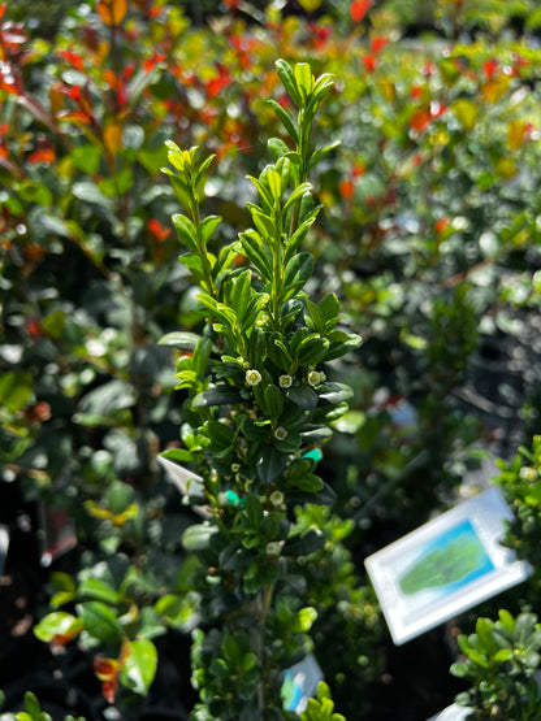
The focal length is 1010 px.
Between the ilex crenata sky pencil plant seen at x=256, y=413 and the glossy green leaf seen at x=139, y=665, the one that comes first in depth is the ilex crenata sky pencil plant.
In reality, the glossy green leaf seen at x=139, y=665 is 1 in wide.
For the nursery plant tag seen at x=445, y=567 versus the green leaf seen at x=108, y=398, closer to the camera is the nursery plant tag.
The width across the green leaf seen at x=108, y=398 works out to 1 in.
